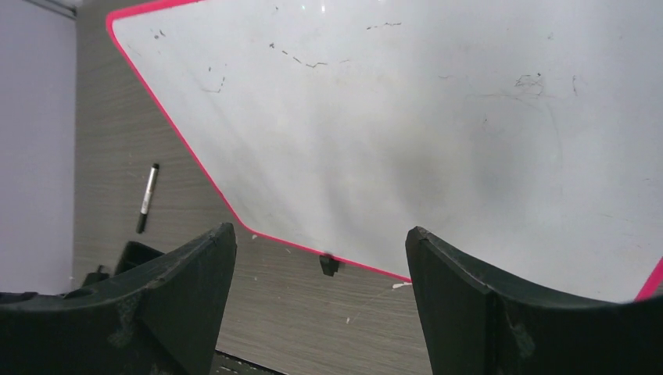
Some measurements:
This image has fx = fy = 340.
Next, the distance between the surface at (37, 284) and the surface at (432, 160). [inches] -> 39.6 in
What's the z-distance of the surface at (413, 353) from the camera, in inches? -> 15.2 in
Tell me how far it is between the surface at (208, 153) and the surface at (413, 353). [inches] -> 12.8 in
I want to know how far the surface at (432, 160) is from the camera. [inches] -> 8.9 in
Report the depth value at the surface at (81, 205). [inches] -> 31.1 in
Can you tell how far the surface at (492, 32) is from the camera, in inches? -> 6.1 in
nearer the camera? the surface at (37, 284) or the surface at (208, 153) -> the surface at (208, 153)
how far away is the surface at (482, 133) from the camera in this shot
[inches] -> 7.6 in
